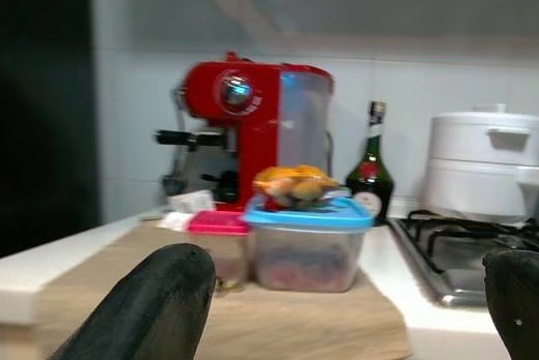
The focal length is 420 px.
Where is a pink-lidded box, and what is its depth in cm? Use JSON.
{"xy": [217, 228], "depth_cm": 39.0}
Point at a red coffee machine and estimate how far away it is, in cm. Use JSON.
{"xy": [247, 125], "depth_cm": 68.1}
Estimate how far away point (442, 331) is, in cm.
36.5
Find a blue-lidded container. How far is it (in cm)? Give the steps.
Position in the image: (308, 242)
Edge pixels: (255, 245), (361, 245)
Size in the image = 361 - 255 = 106 px
Physical size ≈ 10.4 cm
Distance = focal length · physical size / size in the image = 420 · 10.4 / 106 = 41.2 cm
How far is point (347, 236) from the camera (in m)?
0.40
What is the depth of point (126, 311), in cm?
6.5
